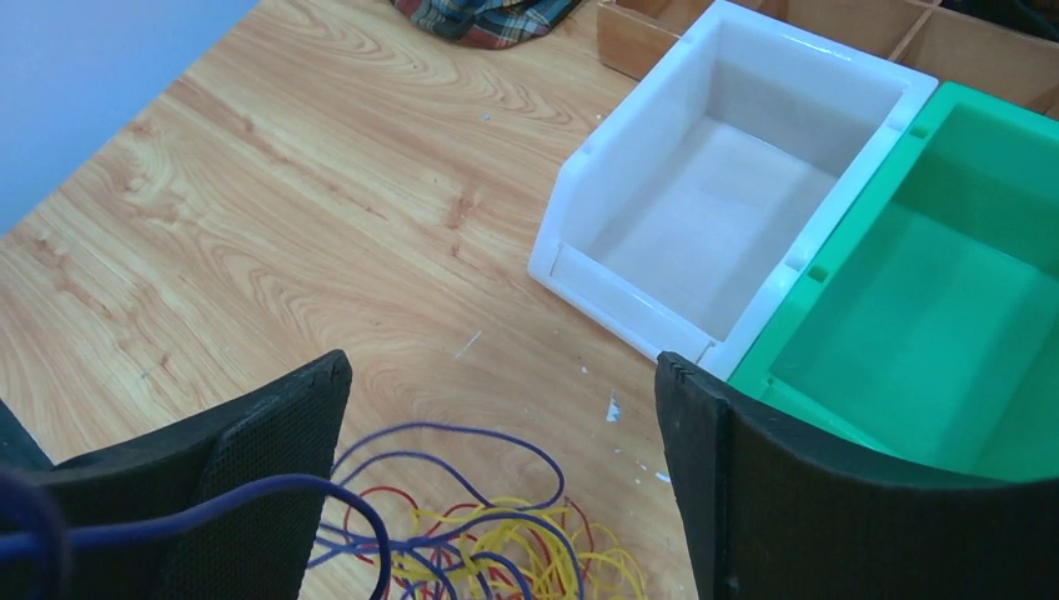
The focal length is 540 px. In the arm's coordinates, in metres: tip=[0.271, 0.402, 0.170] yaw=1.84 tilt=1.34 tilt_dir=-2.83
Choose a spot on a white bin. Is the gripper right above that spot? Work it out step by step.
White bin: pixel (711, 181)
Spot straight below the gripper: (563, 463)
Error right in the image ≈ 0.100 m
Error up in the image ≈ 0.167 m
Image right, in the arm's axes = (cos(yaw), sin(yaw)) = (cos(1.84), sin(1.84)) = (-0.266, 0.964)
Image up, in the arm's axes = (-sin(yaw), cos(yaw)) = (-0.964, -0.266)
Move = error right * image right + error up * image up = 0.100 * (-0.266, 0.964) + 0.167 * (-0.964, -0.266) = (-0.188, 0.052) m
Goal = tip + move = (0.271, 0.402) + (-0.188, 0.052) = (0.083, 0.454) m
Distance to move = sqrt((-0.188)^2 + 0.052^2) = 0.195 m
Lined up (within 0.02 m)? 0.195 >= 0.02, so no
